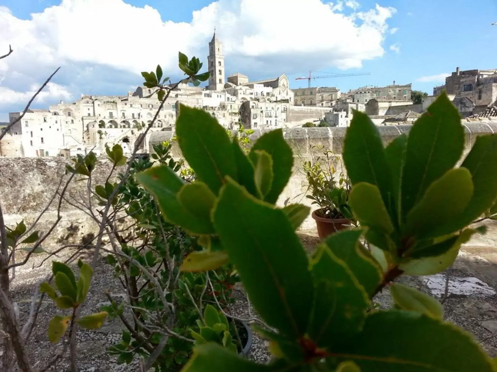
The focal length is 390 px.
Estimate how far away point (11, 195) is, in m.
3.018
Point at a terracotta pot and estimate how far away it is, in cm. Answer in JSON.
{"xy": [329, 224], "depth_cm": 304.6}
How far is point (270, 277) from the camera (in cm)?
80.7
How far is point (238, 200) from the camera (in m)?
0.783
